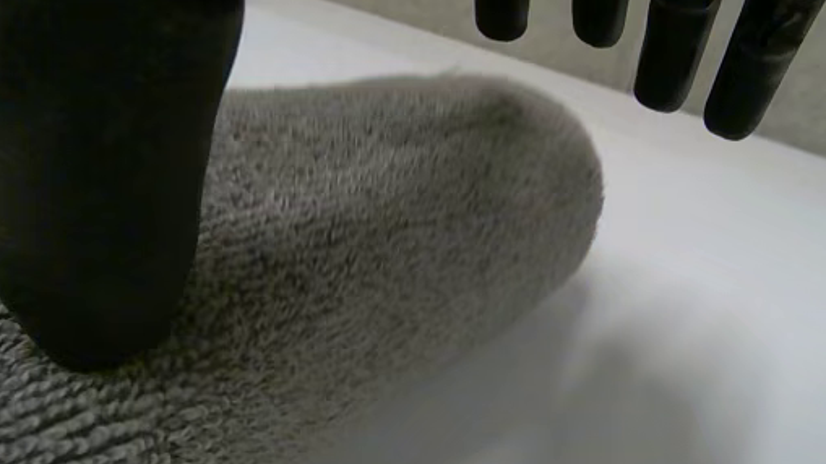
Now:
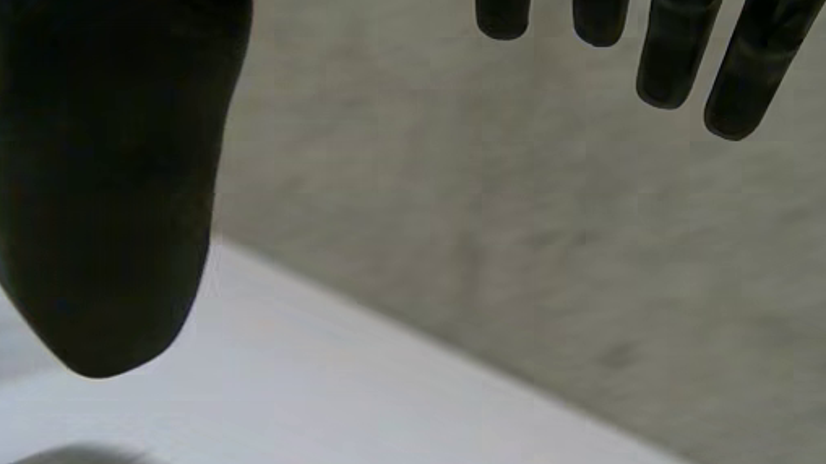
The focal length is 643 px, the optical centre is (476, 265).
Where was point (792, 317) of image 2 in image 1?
out of view
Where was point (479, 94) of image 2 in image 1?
out of view
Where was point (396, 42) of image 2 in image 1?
out of view
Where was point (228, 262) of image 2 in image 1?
[415, 40]
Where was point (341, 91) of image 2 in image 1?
out of view
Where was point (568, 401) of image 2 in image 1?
[806, 146]
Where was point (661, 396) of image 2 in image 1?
out of view
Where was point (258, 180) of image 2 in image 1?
out of view
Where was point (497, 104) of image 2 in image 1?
out of view
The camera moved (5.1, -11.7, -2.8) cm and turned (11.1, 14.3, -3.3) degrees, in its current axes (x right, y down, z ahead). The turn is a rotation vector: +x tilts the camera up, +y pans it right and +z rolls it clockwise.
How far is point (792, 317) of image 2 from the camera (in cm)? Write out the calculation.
Same point in image 1: out of view, so can't triangulate
Depth by eye: about 58.1 cm
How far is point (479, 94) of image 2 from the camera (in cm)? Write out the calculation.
Same point in image 1: out of view, so can't triangulate
Depth by eye: about 66.0 cm
